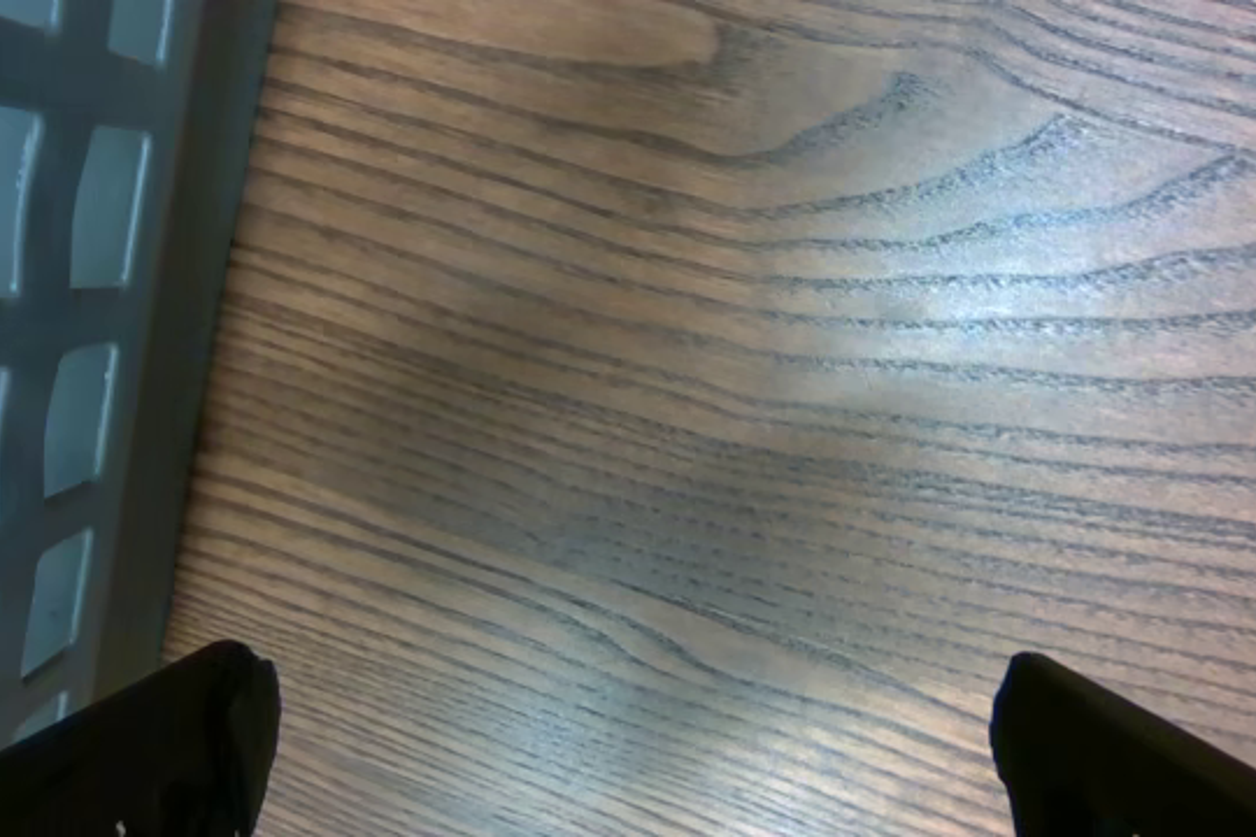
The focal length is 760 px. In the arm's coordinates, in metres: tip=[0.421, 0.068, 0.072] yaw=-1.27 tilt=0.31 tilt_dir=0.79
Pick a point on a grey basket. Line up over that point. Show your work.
Grey basket: at (66, 105)
Going straight down, the gripper lands at: (671, 510)
Error right in the image: about -0.079 m
Error up in the image: about 0.075 m
Image right, in the arm's axes = (cos(yaw), sin(yaw)) = (cos(-1.27), sin(-1.27)) = (0.296, -0.955)
Image up, in the arm's axes = (-sin(yaw), cos(yaw)) = (0.955, 0.296)
Move = error right * image right + error up * image up = -0.079 * (0.296, -0.955) + 0.075 * (0.955, 0.296) = (0.048, 0.098) m
Goal = tip + move = (0.421, 0.068) + (0.048, 0.098) = (0.469, 0.166) m
Length of the move = sqrt(0.048^2 + 0.098^2) = 0.109 m
Lined up already (within 0.02 m)? 0.109 >= 0.02, so no
